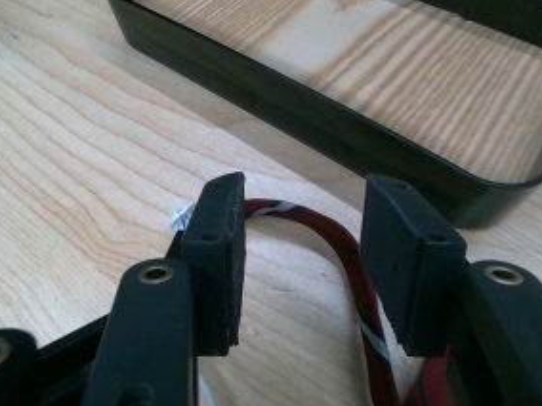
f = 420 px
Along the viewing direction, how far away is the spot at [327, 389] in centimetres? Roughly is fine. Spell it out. twelve centimetres
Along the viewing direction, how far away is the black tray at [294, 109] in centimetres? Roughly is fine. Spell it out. fifteen centimetres
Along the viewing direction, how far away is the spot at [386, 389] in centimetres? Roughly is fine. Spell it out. twelve centimetres
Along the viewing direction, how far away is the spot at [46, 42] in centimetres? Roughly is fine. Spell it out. twenty-one centimetres
